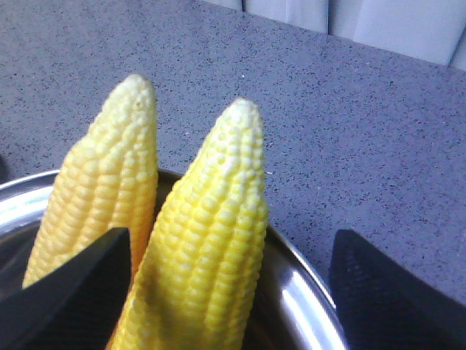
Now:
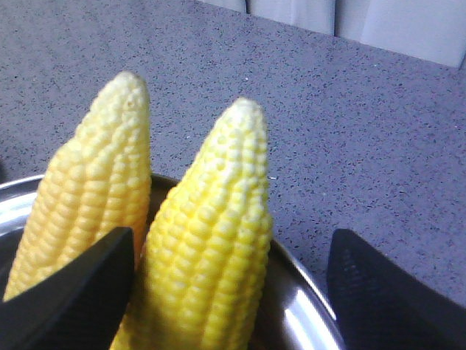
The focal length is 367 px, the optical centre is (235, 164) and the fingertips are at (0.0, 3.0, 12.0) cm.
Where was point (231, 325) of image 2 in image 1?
[231, 302]
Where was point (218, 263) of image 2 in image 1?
[220, 247]
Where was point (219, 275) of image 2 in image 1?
[221, 257]
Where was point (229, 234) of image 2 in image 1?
[229, 220]
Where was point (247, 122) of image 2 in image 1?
[245, 121]
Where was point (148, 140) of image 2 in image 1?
[155, 137]
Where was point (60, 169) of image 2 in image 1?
[74, 164]
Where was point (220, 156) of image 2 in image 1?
[220, 151]
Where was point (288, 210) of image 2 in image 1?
[284, 203]
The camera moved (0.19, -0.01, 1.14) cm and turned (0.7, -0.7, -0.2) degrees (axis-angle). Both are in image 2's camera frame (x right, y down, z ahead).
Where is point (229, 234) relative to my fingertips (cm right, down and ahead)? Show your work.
In image 1: (229, 220)
Lens distortion: small
Without the rotation = (229, 220) rotated by (-0.7, 0.7, 0.2) degrees = (233, 225)
Disparity in y = 225 − 234 = -9 px, too small to triangulate
Depth ≈ 10.8 cm
Right of the camera = (x − centre x) × depth / focal length = (229 − 235) × 10.8 / 367 = -0.2 cm
Down from the camera = (y − centre y) × depth / focal length = (234 − 164) × 10.8 / 367 = 2.1 cm
Offset = (right, down, depth) − fingertips = (-0.2, 2.1, 10.8) − (0.0, 3.0, 12.0) = (-0.2, -0.9, -1.2) cm
Between the fingers? maybe
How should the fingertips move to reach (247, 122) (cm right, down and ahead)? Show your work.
In image 1: (245, 121)
Lens distortion: small
Without the rotation = (245, 121) rotated by (-0.7, 0.7, 0.2) degrees = (250, 126)
Disparity in y = 126 − 122 = 4 px, too small to triangulate
Depth ≈ 11.0 cm
Right of the camera = (x − centre x) × depth / focal length = (247 − 235) × 11.0 / 367 = 0.4 cm
Down from the camera = (y − centre y) × depth / focal length = (122 − 164) × 11.0 / 367 = -1.3 cm
Offset = (right, down, depth) − fingertips = (0.4, -1.3, 11.0) − (0.0, 3.0, 12.0) = (0.4, -4.3, -1.0) cm
Between the fingers? no
